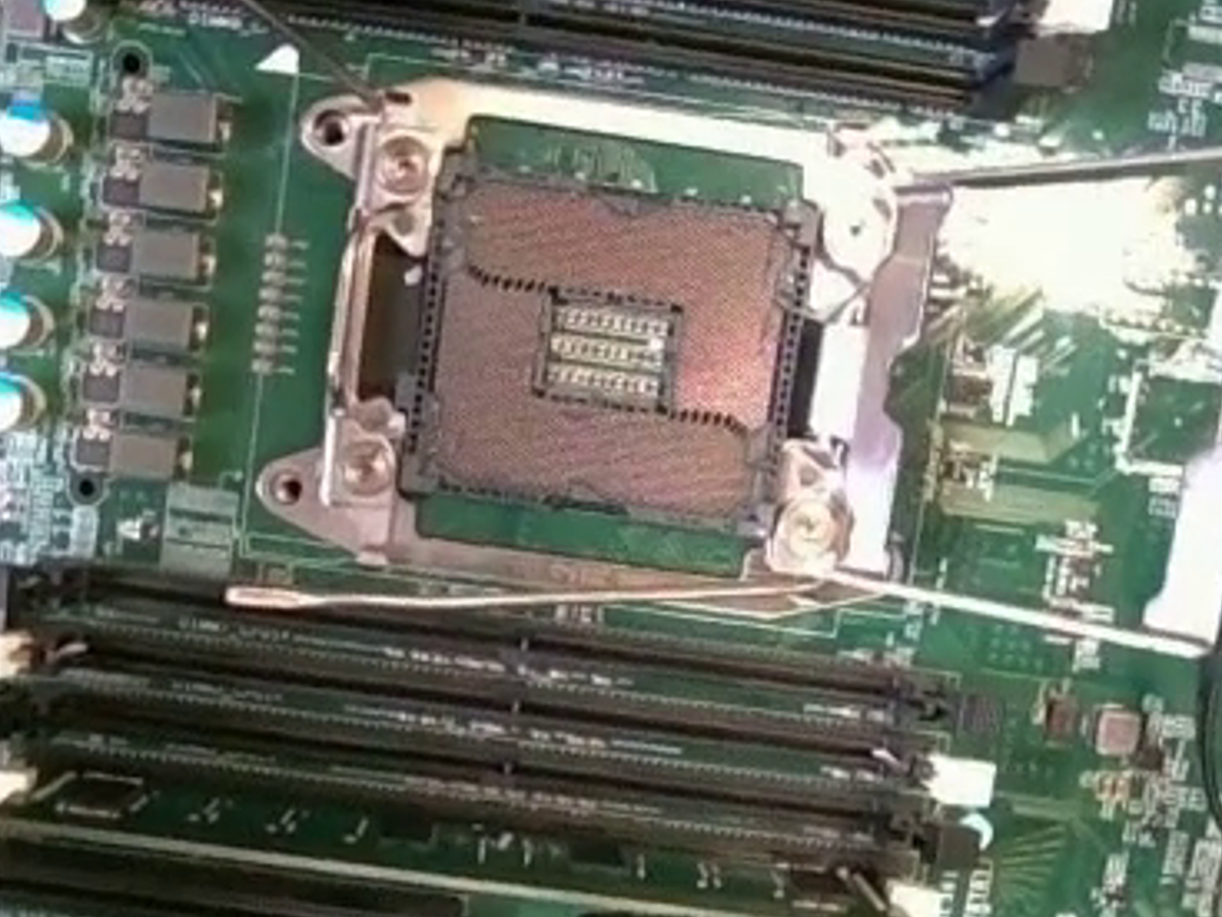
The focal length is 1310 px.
The segment joining the ram seen at [443, 838] and the empty CPU socket seen at [592, 337] has a length of 81 mm.
Width-wise, the empty CPU socket comes in at 58 mm.
